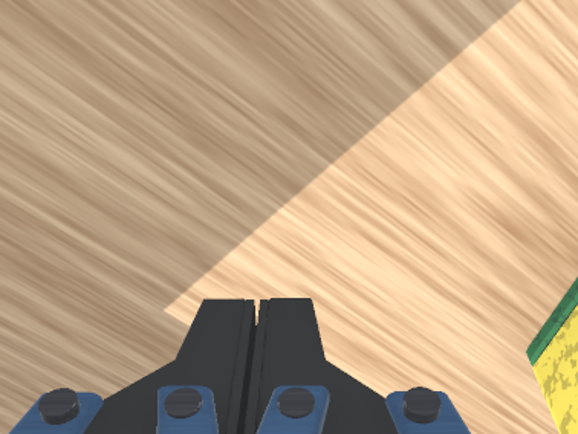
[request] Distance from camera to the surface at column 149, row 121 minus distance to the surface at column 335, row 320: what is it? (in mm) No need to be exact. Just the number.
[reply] -29
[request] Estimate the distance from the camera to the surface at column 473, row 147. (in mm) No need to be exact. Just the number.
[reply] 158
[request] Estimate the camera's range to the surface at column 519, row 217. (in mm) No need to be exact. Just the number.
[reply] 167
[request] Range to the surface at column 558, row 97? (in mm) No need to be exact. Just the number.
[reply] 151
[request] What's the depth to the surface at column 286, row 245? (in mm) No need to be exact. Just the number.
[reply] 173
